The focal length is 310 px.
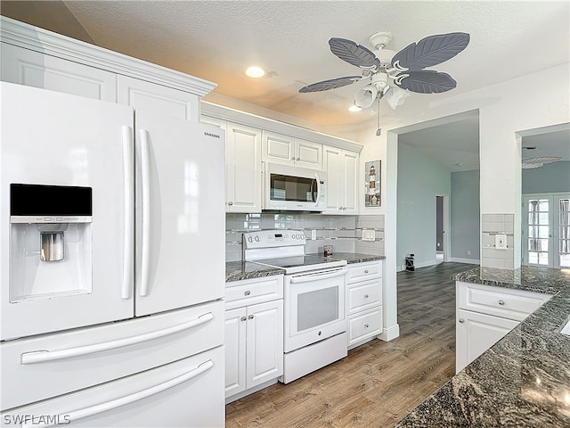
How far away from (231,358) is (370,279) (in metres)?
1.74

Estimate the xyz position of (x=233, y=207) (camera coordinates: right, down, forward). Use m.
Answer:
(-0.44, -0.06, 2.64)

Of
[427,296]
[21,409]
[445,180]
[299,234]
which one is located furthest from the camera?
[445,180]

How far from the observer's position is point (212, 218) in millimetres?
1703

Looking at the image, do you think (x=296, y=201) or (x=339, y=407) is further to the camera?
(x=296, y=201)

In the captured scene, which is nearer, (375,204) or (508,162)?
(508,162)

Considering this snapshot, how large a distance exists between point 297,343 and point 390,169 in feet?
7.14

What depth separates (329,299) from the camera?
283 cm

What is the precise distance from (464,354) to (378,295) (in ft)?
3.61

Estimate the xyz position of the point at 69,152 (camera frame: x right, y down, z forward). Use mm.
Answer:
(-876, -247, 1252)

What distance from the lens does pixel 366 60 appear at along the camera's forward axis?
5.58 feet

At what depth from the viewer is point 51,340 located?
1214 mm

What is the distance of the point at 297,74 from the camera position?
2590mm

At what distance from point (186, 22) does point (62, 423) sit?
7.08 feet

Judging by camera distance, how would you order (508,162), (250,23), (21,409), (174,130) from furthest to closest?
1. (508,162)
2. (250,23)
3. (174,130)
4. (21,409)

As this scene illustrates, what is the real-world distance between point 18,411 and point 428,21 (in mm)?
2786

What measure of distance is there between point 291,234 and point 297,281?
892 mm

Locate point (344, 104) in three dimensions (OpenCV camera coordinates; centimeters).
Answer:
(62, -115, 326)

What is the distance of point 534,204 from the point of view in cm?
787

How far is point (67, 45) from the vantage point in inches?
63.0

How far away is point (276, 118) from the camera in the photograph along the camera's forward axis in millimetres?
3537

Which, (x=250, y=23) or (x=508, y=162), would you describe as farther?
(x=508, y=162)

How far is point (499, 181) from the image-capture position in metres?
2.72
